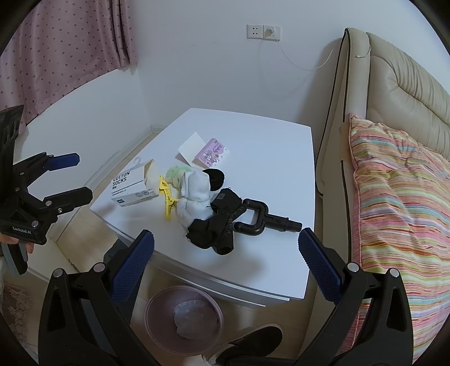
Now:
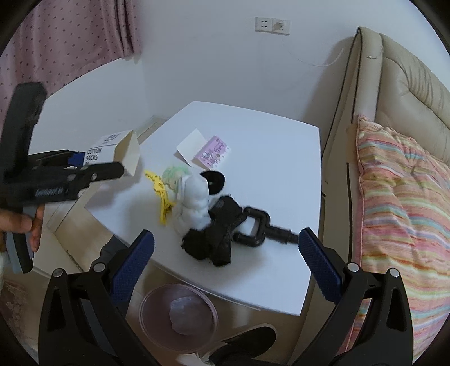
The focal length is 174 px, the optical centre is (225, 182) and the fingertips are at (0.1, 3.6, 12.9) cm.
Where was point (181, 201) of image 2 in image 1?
[185, 195]
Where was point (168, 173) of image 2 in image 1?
[171, 172]
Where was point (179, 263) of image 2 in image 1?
[184, 253]
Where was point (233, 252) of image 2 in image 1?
[235, 240]
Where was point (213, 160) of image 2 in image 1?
[212, 160]
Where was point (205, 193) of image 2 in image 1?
[207, 187]
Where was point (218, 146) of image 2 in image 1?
[217, 147]
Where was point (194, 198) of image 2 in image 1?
[197, 191]
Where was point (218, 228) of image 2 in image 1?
[221, 217]
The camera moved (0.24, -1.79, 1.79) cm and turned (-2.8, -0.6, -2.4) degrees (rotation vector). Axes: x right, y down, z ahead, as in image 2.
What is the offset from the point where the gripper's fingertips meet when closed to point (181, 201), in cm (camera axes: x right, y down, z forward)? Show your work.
In image 1: (185, 195)
Lens distortion: small
Without the rotation = (185, 195) rotated by (2.8, 0.6, 2.4) degrees = (187, 185)
Disparity in y = 185 - 201 = -16 px
Pixels from centre = 185 - 182 = 3 px
Depth = (focal length × move down - pixels from centre × move ahead) / disparity = (174 × (-1.79) - 3 × 1.79) / (-16) = (-311.46 - 5.37) / (-16) = -316.83 / (-16) = 19.8 cm
Right of the camera = (x - centre x) × depth / focal length = (181 - 225) × 19.8 / 174 = -5.0 cm
Down from the camera = (y - centre y) × depth / focal length = (201 - 182) × 19.8 / 174 = 2.2 cm
Offset = (right, down, depth) - fingertips = (-5.0, 2.2, 19.8) - (0.1, 3.6, 12.9) = (-5.1, -1.4, 6.9) cm
Is that point where the fingertips would close? no
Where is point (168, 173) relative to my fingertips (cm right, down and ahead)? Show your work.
In image 1: (171, 172)
Lens distortion: small
Without the rotation = (171, 172) rotated by (2.8, 0.6, 2.4) degrees = (173, 161)
Disparity in y = 161 - 173 = -12 px
Pixels from centre = 161 - 182 = -21 px
Depth = (focal length × move down - pixels from centre × move ahead) / disparity = (174 × (-1.79) - (-21) × 1.79) / (-12) = (-311.46 - (-37.59)) / (-12) = -273.87 / (-12) = 22.8 cm
Right of the camera ≈ -7.8 cm
Down from the camera ≈ -1.3 cm
Offset = (right, down, depth) - fingertips = (-7.8, -1.3, 22.8) - (0.1, 3.6, 12.9) = (-7.9, -4.9, 9.9) cm
Is that point where the fingertips would close? no
